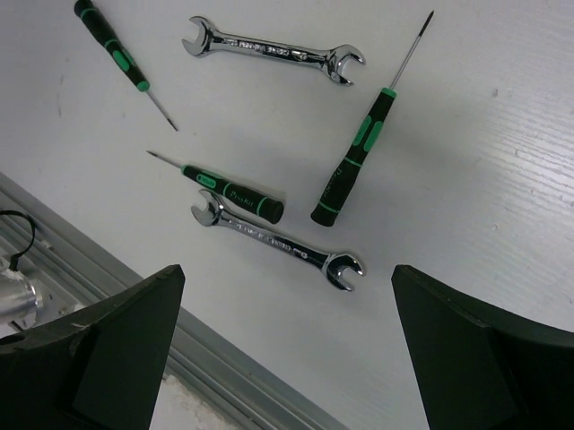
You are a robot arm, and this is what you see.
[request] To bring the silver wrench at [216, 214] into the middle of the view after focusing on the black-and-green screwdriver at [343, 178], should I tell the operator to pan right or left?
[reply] left
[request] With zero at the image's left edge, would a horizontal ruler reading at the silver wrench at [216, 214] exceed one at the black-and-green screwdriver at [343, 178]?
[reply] no
